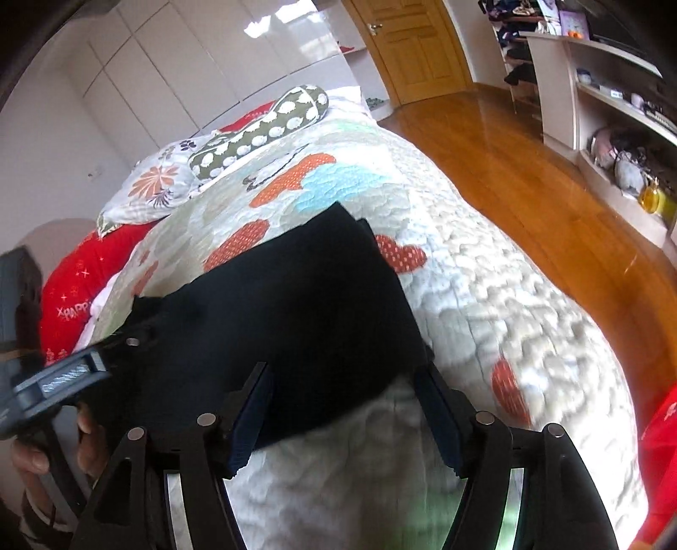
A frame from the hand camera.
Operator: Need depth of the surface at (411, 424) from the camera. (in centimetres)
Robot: 9.7cm
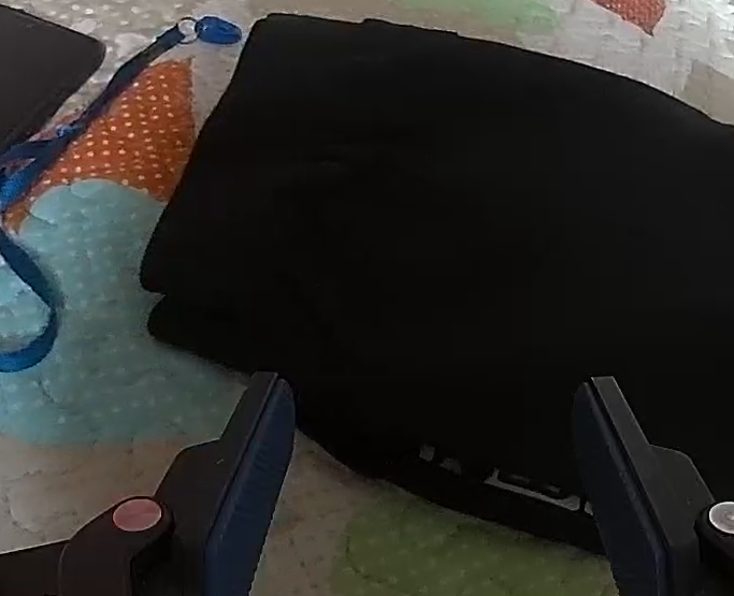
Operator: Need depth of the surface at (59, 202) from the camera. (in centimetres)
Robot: 19.1cm
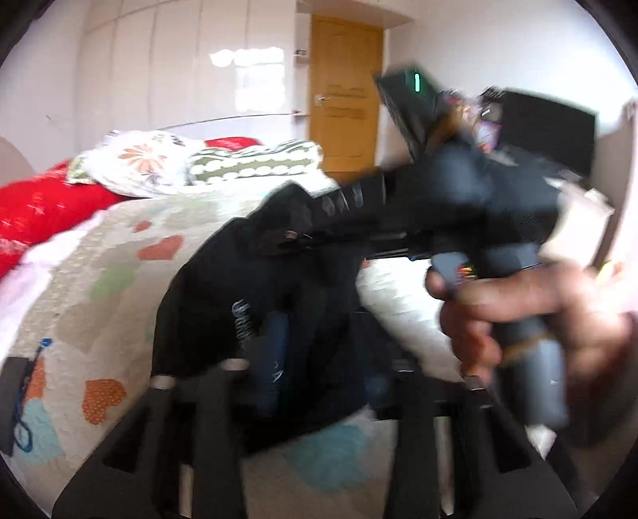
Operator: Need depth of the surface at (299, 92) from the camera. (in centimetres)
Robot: 231.4cm
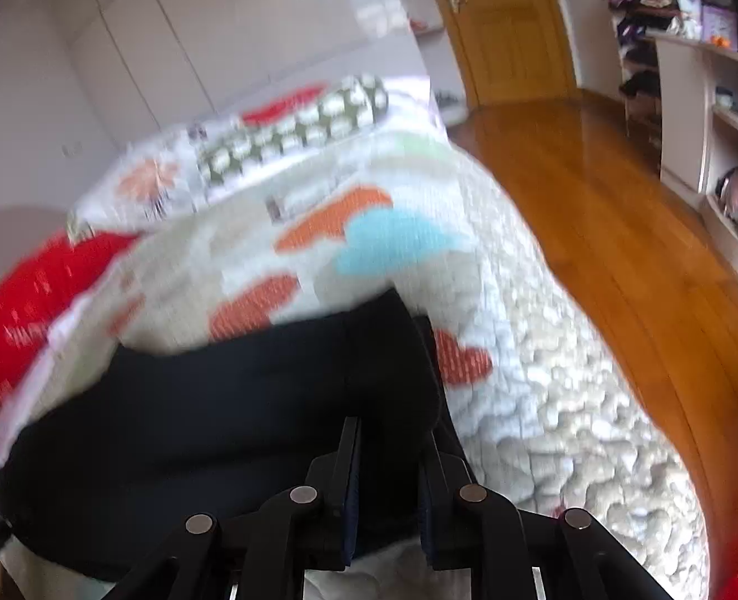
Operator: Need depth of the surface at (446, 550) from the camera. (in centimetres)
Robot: 5.7cm
